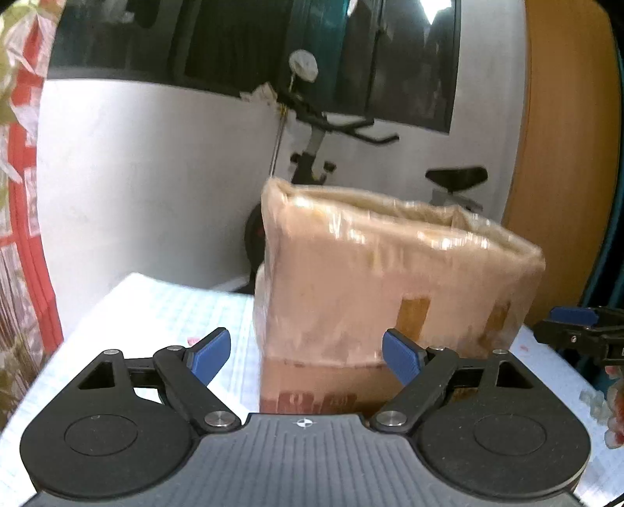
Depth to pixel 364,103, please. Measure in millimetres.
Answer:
Somewhere near 1398mm.
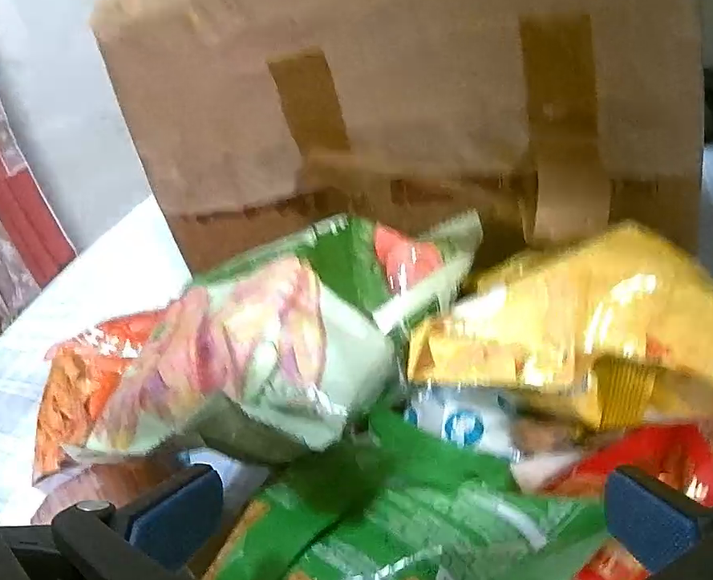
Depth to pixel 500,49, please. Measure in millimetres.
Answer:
Somewhere near 212mm.
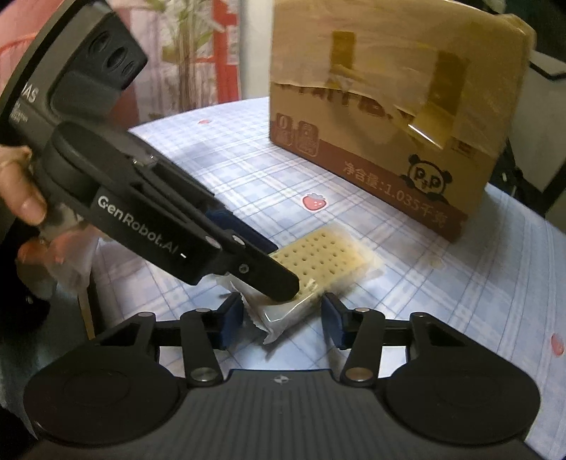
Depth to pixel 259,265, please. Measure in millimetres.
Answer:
Somewhere near 129mm.
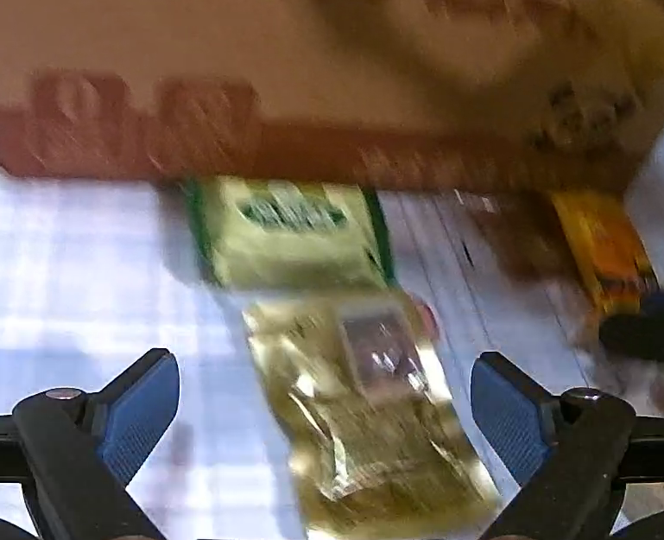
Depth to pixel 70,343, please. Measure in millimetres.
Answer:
Somewhere near 191mm.
